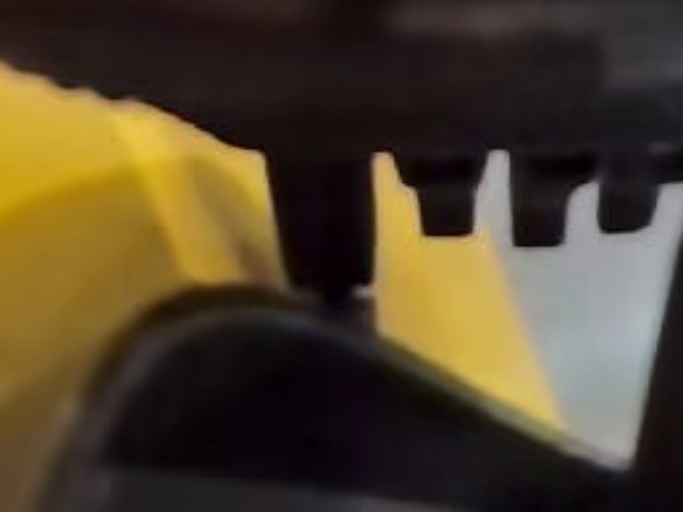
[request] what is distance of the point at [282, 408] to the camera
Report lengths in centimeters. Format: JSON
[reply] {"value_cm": 9.8}
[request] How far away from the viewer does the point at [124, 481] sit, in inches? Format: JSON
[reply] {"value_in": 3.8}
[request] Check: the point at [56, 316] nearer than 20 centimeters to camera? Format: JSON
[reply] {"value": true}
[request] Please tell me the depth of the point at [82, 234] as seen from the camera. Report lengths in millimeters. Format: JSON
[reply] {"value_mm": 109}
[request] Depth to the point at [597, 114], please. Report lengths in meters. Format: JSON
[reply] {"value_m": 0.059}
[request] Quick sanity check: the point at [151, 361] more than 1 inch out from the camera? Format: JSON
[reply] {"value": true}
